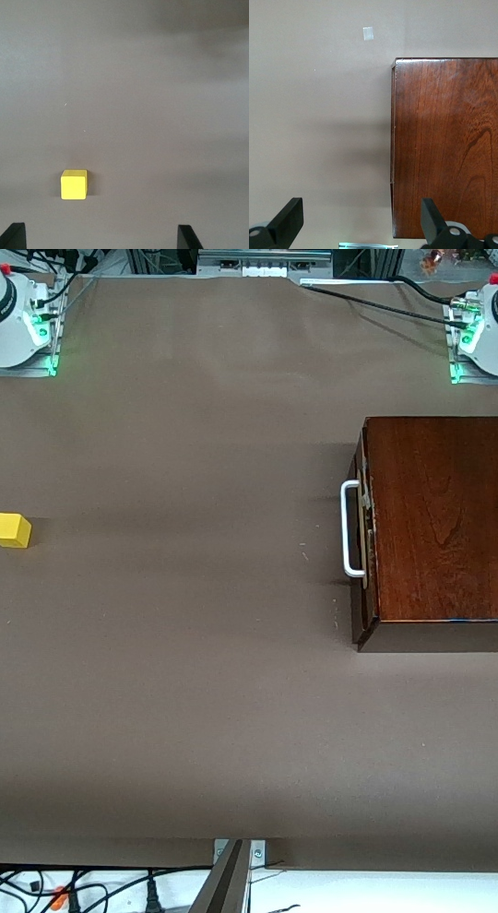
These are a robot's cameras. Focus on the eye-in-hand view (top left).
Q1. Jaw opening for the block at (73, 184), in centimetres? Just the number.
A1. 5.4

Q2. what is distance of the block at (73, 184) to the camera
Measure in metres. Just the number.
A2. 0.525

